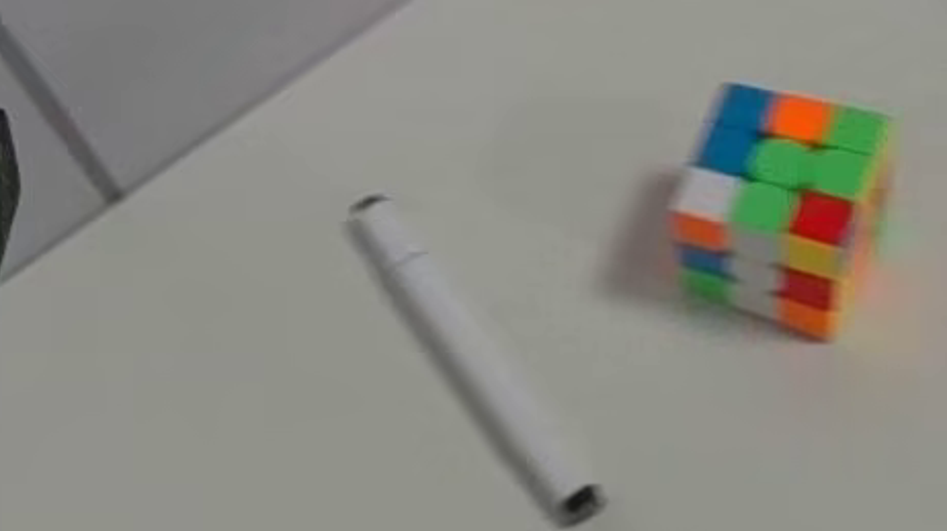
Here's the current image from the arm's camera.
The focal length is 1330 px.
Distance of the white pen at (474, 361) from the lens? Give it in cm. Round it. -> I'd estimate 47 centimetres.
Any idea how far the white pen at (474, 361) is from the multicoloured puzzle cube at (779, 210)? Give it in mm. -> approx 121 millimetres
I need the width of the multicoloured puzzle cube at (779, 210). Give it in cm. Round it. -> Roughly 6 centimetres.
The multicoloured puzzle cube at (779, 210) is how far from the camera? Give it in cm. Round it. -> Its depth is about 41 centimetres.
